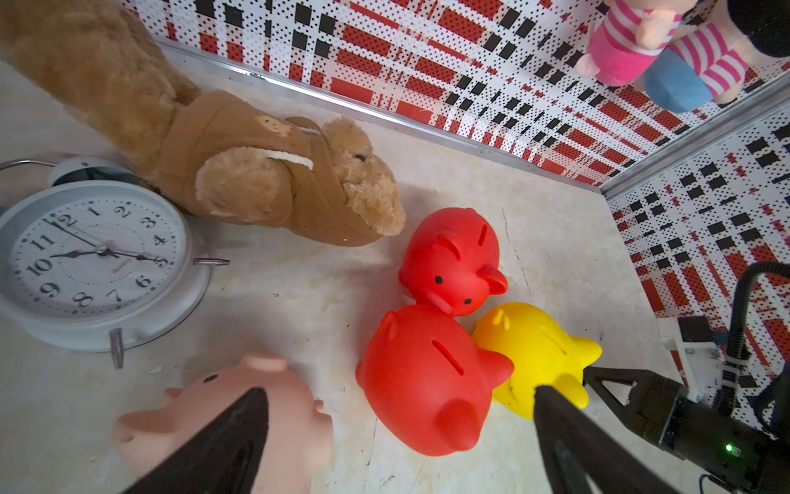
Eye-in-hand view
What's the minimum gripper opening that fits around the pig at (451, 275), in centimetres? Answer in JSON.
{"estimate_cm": 10.9}
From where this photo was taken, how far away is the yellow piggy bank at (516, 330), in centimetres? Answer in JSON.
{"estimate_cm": 28.9}
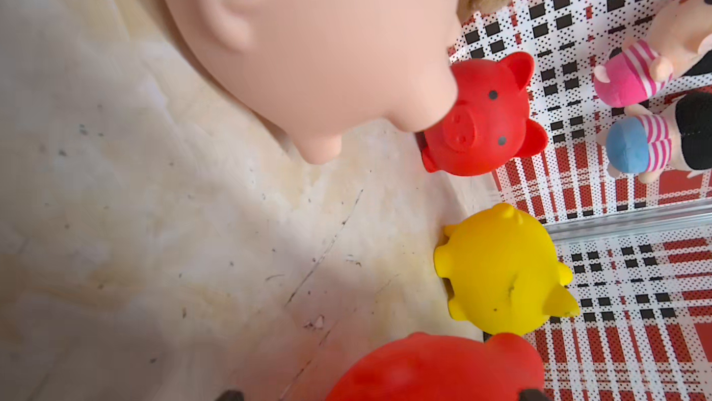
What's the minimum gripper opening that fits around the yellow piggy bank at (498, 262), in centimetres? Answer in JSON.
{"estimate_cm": 9.6}
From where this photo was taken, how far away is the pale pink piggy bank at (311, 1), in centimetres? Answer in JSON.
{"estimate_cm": 8.8}
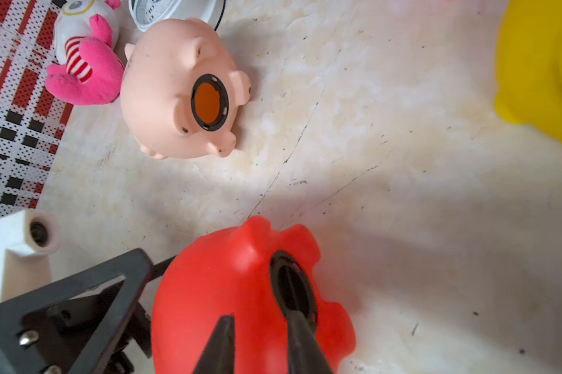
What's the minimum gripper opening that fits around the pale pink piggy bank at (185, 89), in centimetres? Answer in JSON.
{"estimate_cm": 11.2}
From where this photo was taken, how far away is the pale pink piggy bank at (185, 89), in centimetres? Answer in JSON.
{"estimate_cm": 20.9}
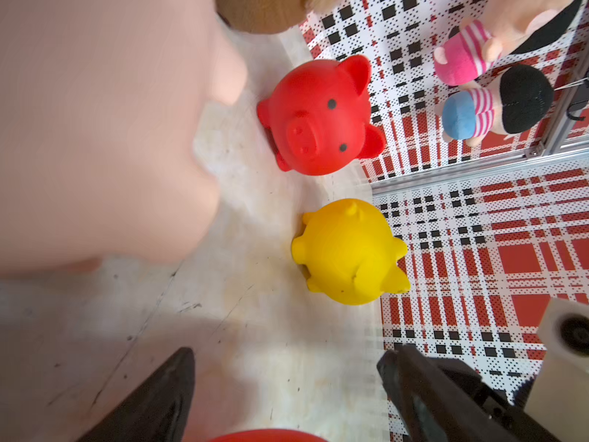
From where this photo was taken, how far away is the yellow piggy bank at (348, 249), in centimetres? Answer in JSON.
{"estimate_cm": 24.7}
